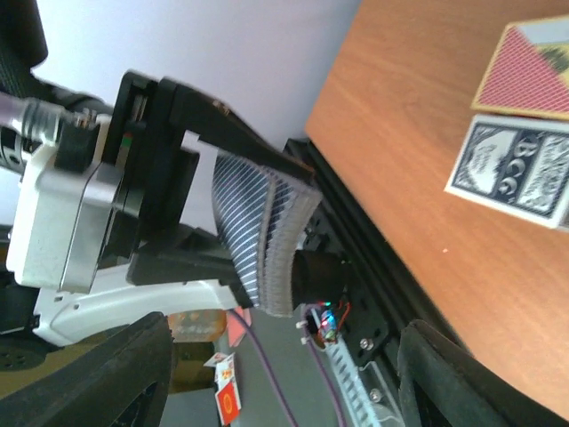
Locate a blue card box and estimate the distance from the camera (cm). 516,168, 24 centimetres
